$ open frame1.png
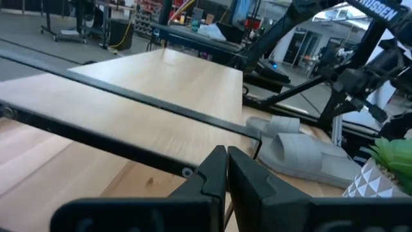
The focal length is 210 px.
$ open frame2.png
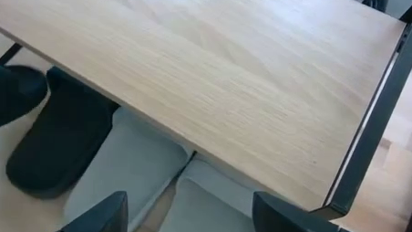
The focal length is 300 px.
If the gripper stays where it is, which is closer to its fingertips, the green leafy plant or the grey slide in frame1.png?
green leafy plant
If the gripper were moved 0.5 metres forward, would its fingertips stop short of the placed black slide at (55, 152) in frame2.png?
no
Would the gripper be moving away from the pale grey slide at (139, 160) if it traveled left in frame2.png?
no
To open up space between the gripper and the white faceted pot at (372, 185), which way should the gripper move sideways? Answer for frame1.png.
left
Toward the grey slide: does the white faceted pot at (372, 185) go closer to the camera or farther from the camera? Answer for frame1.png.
farther
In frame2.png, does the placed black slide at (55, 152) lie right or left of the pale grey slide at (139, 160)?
left
